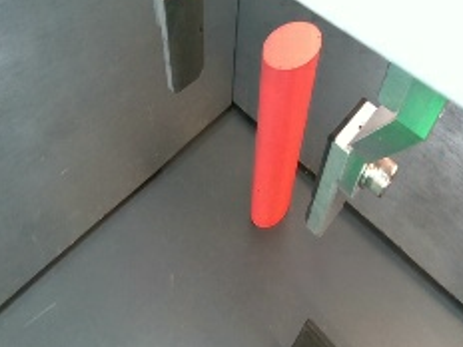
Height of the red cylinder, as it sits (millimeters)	151
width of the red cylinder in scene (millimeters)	39
